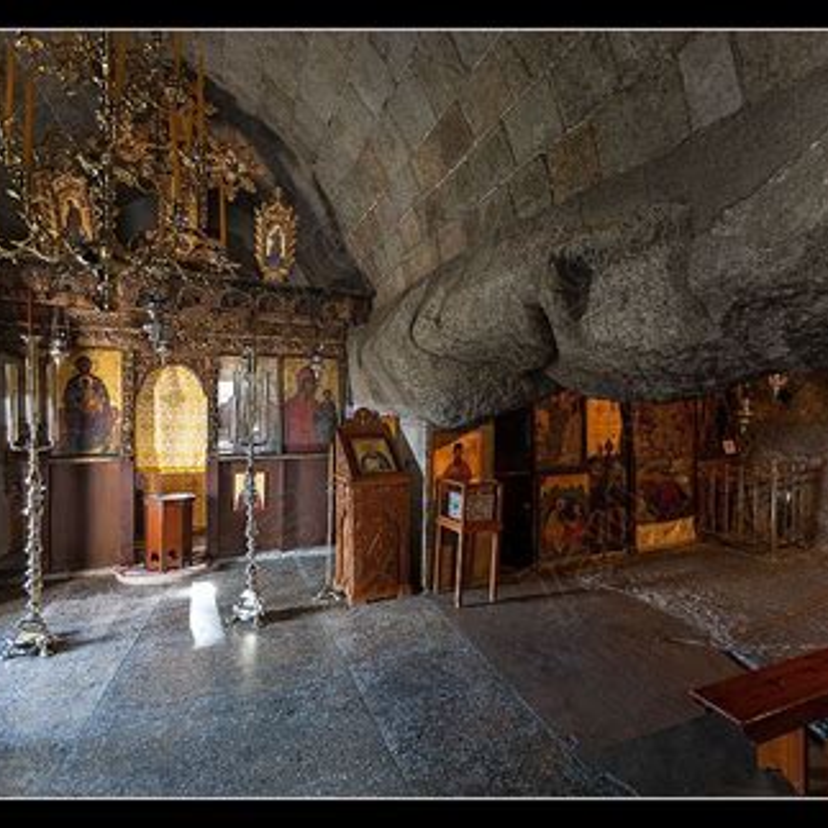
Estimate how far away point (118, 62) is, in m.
3.051
